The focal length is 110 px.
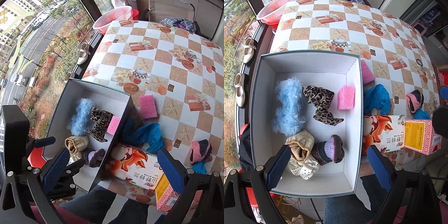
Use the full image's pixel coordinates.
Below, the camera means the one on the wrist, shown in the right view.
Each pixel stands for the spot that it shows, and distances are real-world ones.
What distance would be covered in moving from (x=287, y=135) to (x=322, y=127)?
0.091 m

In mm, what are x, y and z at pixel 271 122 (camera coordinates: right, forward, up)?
(-145, 208, -21)

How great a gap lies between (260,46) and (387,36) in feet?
3.142

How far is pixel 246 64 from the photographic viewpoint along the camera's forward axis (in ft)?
1.735

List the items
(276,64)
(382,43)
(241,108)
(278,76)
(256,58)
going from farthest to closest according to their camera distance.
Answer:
(256,58), (241,108), (382,43), (278,76), (276,64)

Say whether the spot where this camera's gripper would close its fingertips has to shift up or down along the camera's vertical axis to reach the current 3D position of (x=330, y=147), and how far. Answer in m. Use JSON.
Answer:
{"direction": "down", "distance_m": 0.032}

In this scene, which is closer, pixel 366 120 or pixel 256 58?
pixel 366 120

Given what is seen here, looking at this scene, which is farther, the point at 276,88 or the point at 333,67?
the point at 333,67

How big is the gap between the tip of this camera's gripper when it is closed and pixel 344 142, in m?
0.148

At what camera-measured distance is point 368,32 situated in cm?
30.8

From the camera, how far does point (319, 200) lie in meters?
0.737

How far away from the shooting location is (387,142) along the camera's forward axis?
0.221 m

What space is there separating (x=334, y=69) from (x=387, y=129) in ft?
0.637

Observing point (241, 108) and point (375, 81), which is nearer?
point (375, 81)

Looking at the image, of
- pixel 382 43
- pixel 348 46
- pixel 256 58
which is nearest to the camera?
pixel 348 46

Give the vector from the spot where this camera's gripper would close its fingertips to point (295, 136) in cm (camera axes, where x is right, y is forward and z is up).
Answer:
(-7.5, 7.7, -0.8)

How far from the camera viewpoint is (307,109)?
25.6 centimetres

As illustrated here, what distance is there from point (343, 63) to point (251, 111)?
21.3cm

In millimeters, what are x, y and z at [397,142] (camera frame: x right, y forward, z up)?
(159, 228, -74)

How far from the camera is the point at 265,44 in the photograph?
677 millimetres

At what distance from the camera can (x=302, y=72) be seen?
0.260 m

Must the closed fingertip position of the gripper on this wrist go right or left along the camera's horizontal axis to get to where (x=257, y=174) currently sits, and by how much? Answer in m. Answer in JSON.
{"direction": "left", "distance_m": 0.050}

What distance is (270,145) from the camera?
227 millimetres

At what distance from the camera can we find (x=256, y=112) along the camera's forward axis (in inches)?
6.43

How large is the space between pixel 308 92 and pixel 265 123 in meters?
0.123

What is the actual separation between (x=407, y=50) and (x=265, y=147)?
0.631m

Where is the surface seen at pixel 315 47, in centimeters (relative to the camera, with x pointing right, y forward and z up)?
(-5.9, 27.2, 19.5)
